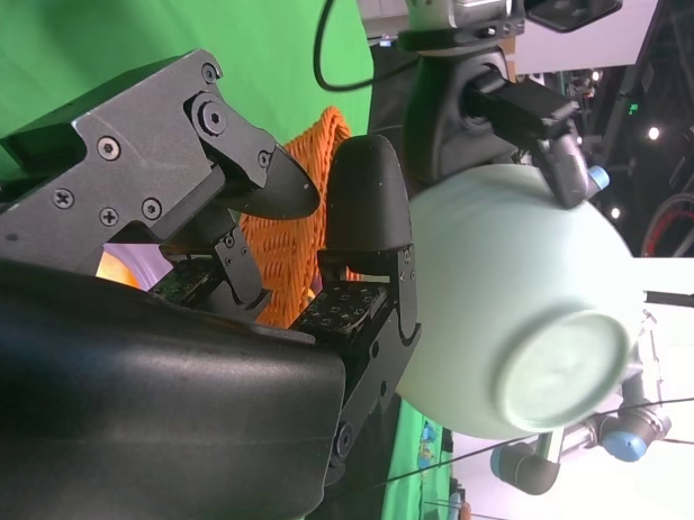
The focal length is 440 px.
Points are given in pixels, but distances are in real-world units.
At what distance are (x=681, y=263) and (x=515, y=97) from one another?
6.161 feet

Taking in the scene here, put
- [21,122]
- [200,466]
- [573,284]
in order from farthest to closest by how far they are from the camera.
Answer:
[573,284], [21,122], [200,466]

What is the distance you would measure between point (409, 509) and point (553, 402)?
24.32 inches

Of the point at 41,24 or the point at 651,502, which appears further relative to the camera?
the point at 651,502

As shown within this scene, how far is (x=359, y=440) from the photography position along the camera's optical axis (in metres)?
0.806

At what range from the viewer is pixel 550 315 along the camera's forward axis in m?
0.235

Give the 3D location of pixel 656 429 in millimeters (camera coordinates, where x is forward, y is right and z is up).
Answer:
(1340, 963, -529)

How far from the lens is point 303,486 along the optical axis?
0.078m

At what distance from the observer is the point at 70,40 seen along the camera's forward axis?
0.229 metres

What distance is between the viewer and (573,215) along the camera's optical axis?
25.6 cm

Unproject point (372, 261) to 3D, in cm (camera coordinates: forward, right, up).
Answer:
(13.6, 0.8, 0.0)

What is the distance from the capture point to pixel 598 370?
26.6 centimetres

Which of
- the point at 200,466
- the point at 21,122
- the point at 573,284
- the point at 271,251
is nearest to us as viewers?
the point at 200,466

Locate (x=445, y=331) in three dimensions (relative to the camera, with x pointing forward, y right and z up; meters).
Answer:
(0.249, 0.056, -0.041)

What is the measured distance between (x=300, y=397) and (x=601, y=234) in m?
0.245

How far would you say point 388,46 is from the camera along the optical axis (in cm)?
115.9

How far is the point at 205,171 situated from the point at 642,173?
5.521 meters

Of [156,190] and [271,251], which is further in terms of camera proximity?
[271,251]

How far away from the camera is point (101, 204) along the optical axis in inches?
2.92

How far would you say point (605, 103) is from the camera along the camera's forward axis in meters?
4.720

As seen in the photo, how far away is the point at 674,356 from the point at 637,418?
1.262 feet

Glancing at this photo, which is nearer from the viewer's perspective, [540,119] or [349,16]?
[540,119]

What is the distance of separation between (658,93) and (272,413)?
517.5 centimetres
